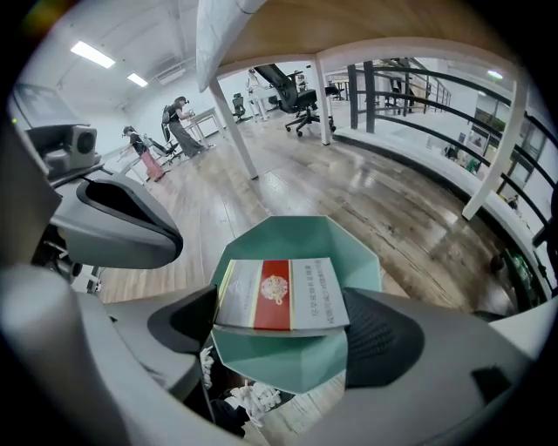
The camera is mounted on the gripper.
Q1. For my depth test, please say which of the box at (281, 294) and the point at (277, 230) is the farther object.
A1. point at (277, 230)

Q2. How far off is the bin from whoever took this picture? In millimeters, please.
A2. 242

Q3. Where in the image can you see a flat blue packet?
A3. Not in view

